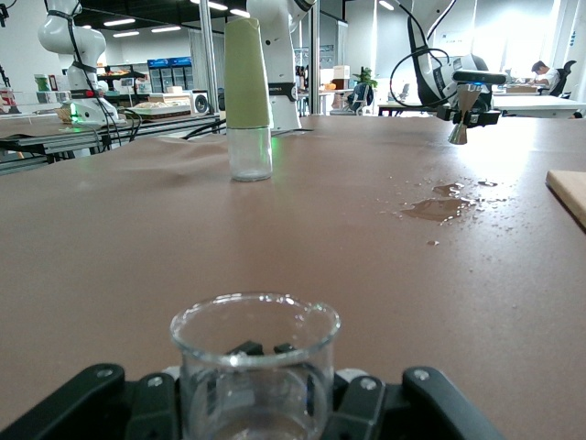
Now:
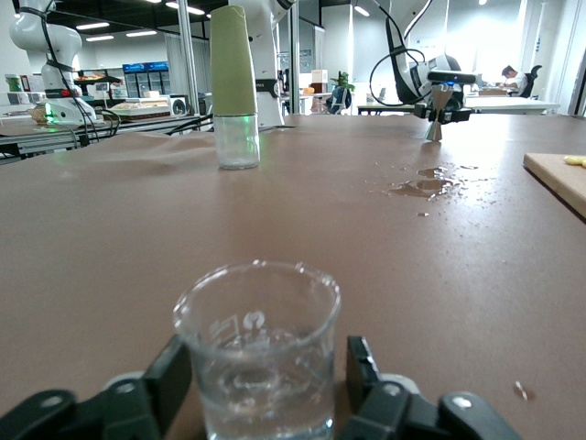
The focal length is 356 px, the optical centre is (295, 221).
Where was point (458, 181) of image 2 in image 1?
[474, 202]
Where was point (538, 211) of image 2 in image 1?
[557, 242]
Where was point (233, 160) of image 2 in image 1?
[246, 172]
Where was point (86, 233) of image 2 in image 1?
[95, 254]
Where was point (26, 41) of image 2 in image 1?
[53, 44]
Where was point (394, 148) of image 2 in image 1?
[411, 159]
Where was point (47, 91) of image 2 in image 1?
[72, 91]
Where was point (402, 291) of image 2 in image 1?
[402, 338]
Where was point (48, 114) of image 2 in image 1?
[72, 114]
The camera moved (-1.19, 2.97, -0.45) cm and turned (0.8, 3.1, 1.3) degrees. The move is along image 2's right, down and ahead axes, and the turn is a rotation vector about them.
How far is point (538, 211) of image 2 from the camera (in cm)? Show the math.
Same point in image 1: (557, 242)
Lens distortion: small
With the camera's turn undone = (557, 242) rotated by (-0.8, -3.1, -1.3) degrees = (529, 241)
Disparity in y = 241 - 211 = 30 px
Pixels from centre = 241 - 221 = 20 px
Depth = (focal length · move down - pixels from centre · move ahead) / disparity = (356 · 2.97 - 20 · (-0.45)) / 30 = (1057.32 - (-9)) / 30 = 1066.32 / 30 = 35.5 cm
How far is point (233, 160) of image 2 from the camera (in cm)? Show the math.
Same point in image 1: (246, 172)
Lens distortion: small
With the camera's turn undone = (246, 172) rotated by (-0.8, -3.1, -1.3) degrees = (225, 178)
Disparity in y = 178 - 160 = 18 px
Pixels from centre = 178 - 221 = -43 px
Depth = (focal length · move down - pixels from centre · move ahead) / disparity = (356 · 2.97 - (-43) · (-0.45)) / 18 = (1057.32 - 19.35) / 18 = 1037.97 / 18 = 57.7 cm
